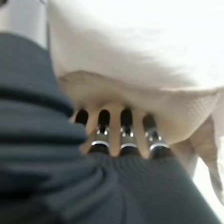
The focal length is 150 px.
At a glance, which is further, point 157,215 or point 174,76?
point 174,76

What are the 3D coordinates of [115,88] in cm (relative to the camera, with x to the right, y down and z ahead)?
(0.2, -1.7, 10.6)

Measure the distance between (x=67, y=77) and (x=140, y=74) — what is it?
0.162ft

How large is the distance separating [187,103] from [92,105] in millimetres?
71

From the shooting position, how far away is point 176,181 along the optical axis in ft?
0.210

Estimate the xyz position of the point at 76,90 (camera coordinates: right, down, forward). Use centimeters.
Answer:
(-2.6, -1.6, 10.8)

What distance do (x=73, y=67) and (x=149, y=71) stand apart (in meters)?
0.050

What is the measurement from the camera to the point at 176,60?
0.098 m

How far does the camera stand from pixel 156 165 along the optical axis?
73 millimetres

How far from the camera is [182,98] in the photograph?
109 millimetres

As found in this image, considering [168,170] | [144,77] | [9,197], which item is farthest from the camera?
[144,77]

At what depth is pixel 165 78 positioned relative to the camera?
100mm

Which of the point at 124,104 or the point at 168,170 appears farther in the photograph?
the point at 124,104

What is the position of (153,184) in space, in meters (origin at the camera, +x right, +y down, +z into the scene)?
(0.017, 0.030, 0.062)

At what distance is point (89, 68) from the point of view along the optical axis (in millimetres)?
96

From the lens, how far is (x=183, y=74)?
102mm

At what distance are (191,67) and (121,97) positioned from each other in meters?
0.051

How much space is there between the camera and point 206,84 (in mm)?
108

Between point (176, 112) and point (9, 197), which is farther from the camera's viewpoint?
point (176, 112)

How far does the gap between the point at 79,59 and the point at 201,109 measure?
99mm

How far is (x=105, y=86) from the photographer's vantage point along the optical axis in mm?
105

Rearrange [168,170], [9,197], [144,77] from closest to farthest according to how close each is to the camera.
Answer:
1. [9,197]
2. [168,170]
3. [144,77]
